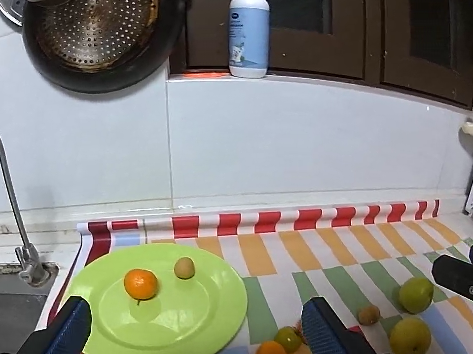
(1) Would cropping away the right half of this picture keep the mandarin @ (141,283) in view?
Solution: Yes.
(2) Would the NumPy slice img[:, img.shape[1] // 2:] include the yellow apple @ (410,337)?
Solution: Yes.
(3) Would it be a mistake to describe the soap bottle @ (249,27) as being to the left of the yellow apple @ (410,337) in this photo?
Solution: No.
(4) If I nudge the soap bottle @ (249,27) closer to the green apple @ (416,294), which way does it travel in the photo, right or left?
Solution: Right.
(5) On the horizontal interval spanning the centers of the green apple @ (416,294) and the small tan fruit @ (185,267), which end, left or right, is the green apple @ (416,294) at?
Solution: Right.
